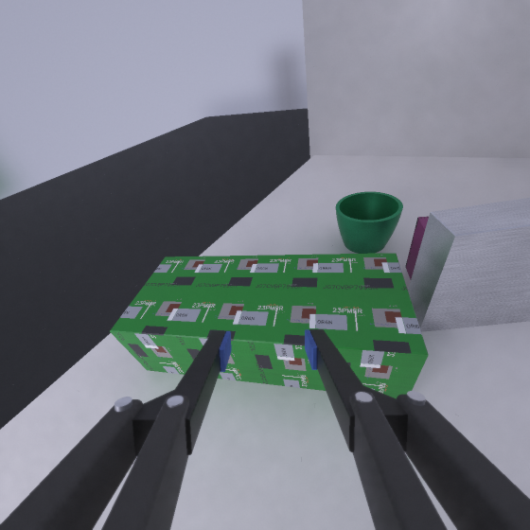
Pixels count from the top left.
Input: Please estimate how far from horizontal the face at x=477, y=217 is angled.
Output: 0°
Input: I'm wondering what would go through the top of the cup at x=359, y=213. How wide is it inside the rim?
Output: 6.9 centimetres
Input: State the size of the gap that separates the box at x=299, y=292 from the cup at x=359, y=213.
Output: 7.1 centimetres
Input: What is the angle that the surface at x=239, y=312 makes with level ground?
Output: 0°
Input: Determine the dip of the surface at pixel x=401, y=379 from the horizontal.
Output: 90°
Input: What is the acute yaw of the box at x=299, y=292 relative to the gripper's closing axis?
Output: 11°
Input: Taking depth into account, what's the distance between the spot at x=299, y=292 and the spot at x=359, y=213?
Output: 20.5 centimetres
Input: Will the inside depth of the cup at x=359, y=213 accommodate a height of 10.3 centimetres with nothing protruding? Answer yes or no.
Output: No
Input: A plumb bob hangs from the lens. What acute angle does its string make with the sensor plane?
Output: 39°
